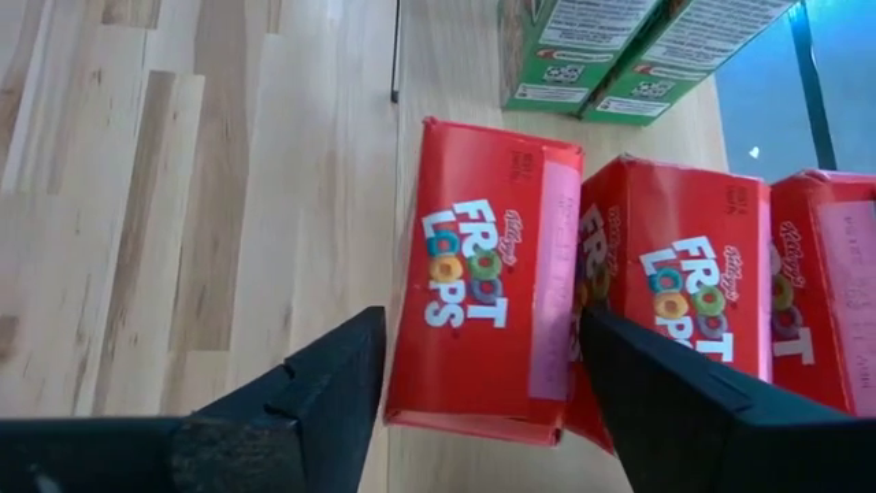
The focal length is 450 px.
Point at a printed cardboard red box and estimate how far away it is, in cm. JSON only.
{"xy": [479, 378], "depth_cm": 9.4}
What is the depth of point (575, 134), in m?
0.250
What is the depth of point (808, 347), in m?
0.120
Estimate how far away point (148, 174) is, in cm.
35.3
